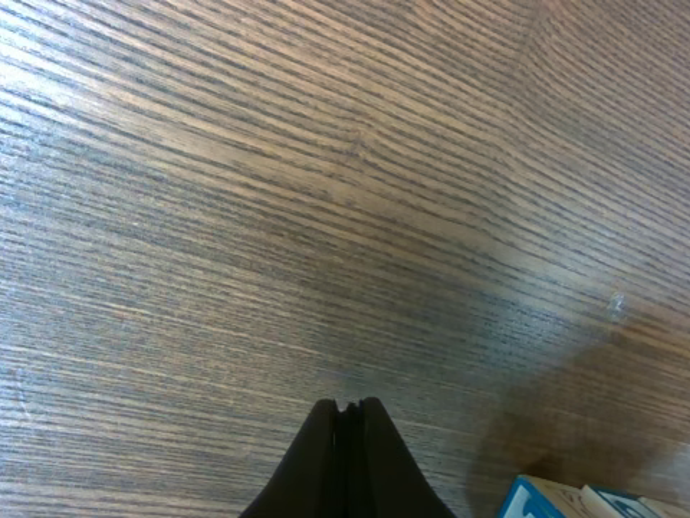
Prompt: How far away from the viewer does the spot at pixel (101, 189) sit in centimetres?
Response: about 10.9cm

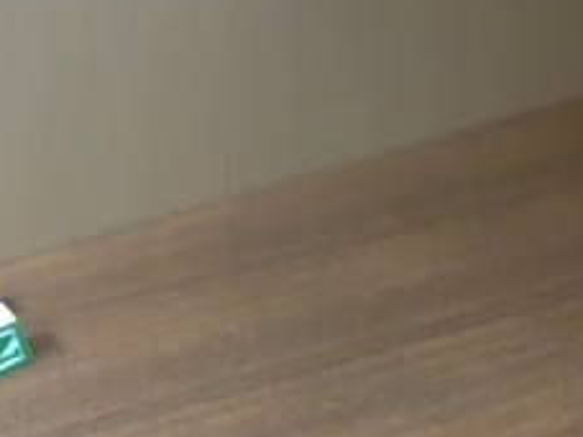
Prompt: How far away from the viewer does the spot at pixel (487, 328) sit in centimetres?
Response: about 44.0cm

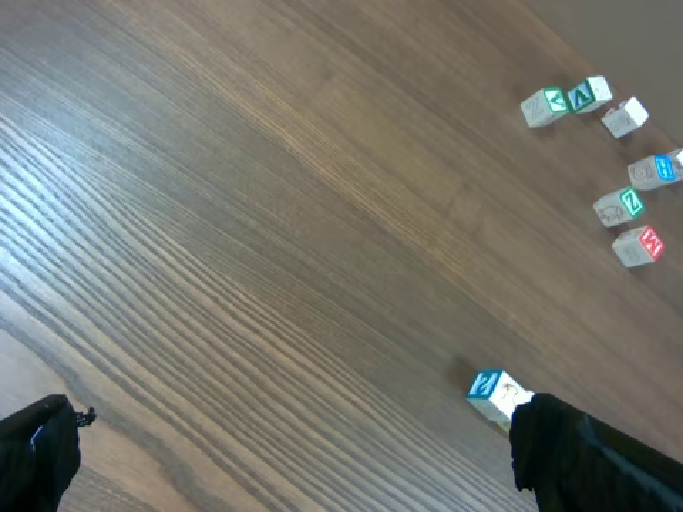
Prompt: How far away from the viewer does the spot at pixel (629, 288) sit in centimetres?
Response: about 52.6cm

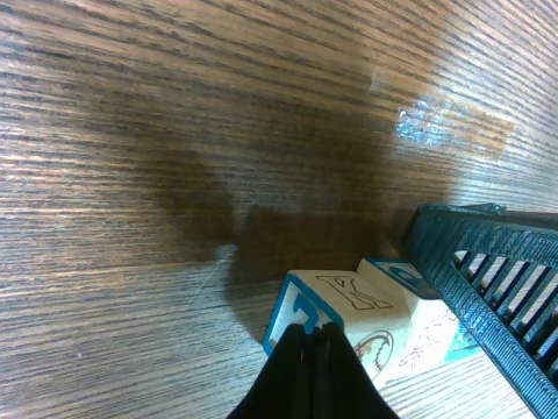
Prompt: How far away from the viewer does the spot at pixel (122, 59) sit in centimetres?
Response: about 7.8cm

